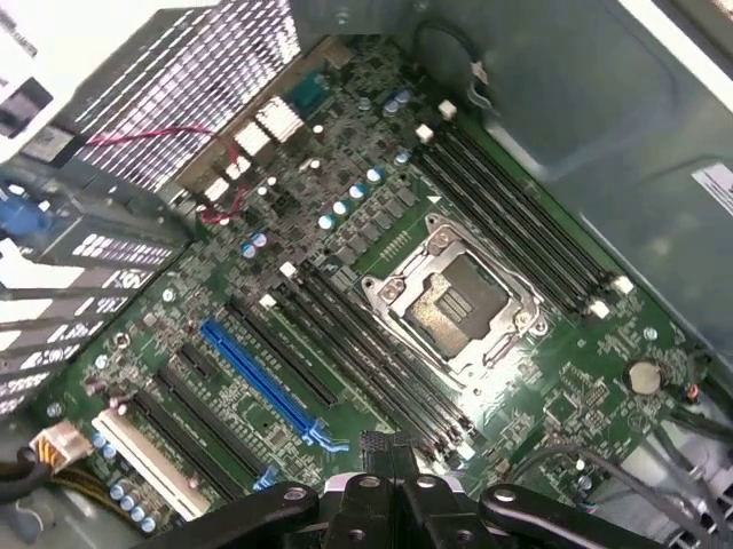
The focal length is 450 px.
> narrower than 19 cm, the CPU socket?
yes
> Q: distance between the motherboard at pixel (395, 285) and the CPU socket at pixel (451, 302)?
about 3.7 cm
